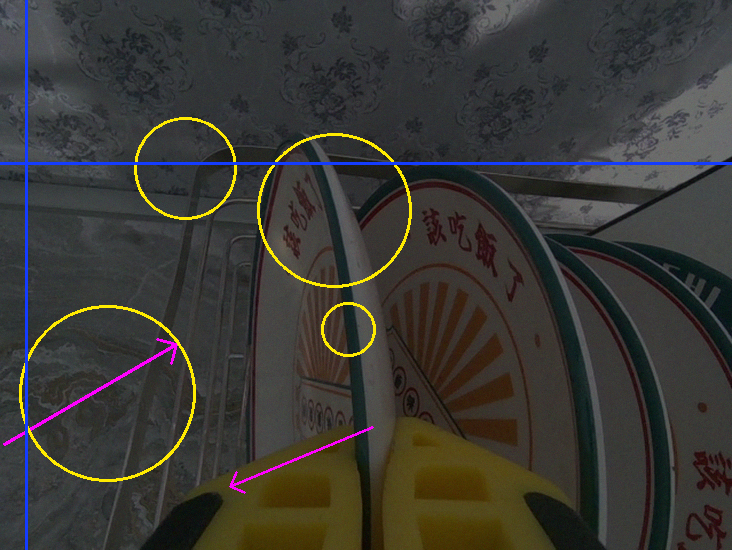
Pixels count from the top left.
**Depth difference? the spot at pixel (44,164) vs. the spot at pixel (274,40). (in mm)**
76 mm

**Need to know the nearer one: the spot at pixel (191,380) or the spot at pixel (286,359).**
The spot at pixel (286,359)

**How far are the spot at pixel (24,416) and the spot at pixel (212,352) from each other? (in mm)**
105 mm

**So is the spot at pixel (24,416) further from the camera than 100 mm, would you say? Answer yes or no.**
Yes

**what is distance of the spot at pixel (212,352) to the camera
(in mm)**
282 mm

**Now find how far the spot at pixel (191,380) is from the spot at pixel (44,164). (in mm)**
202 mm

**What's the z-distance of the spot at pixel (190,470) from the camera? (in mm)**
251 mm

